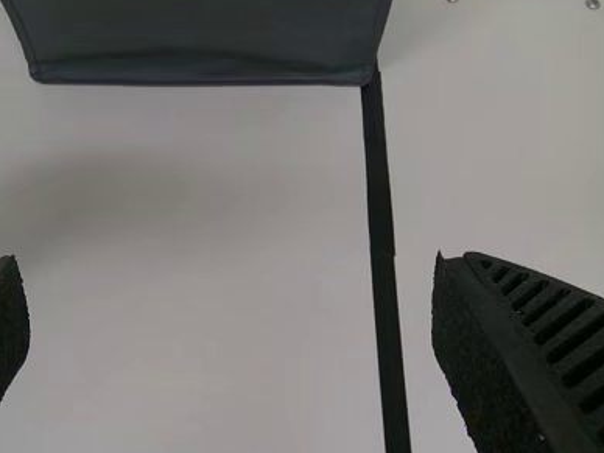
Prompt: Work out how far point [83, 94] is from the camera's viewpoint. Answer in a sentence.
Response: That's 51.5 cm.

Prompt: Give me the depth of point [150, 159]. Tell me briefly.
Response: 49.3 cm from the camera.

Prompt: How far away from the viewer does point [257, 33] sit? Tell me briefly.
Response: About 47.9 cm.

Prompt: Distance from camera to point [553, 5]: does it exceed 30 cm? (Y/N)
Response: Y

